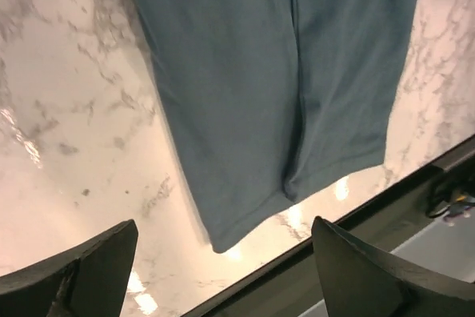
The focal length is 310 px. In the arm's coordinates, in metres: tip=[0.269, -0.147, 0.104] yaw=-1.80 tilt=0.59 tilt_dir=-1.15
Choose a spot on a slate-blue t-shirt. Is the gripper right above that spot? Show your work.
Slate-blue t-shirt: at (269, 98)
Where the gripper would land: (157, 151)
Error right in the picture ~ 0.093 m
Error up in the picture ~ 0.026 m
Picture right, in the arm's axes = (cos(yaw), sin(yaw)) = (cos(-1.80), sin(-1.80)) = (-0.227, -0.974)
Picture up, in the arm's axes = (-sin(yaw), cos(yaw)) = (0.974, -0.227)
Move = error right * picture right + error up * picture up = 0.093 * (-0.227, -0.974) + 0.026 * (0.974, -0.227) = (0.004, -0.096) m
Goal = tip + move = (0.269, -0.147) + (0.004, -0.096) = (0.273, -0.243) m
Distance to move = sqrt(0.004**2 + (-0.096)**2) = 0.096 m
Lined up (within 0.02 m)? 0.096 >= 0.02, so no
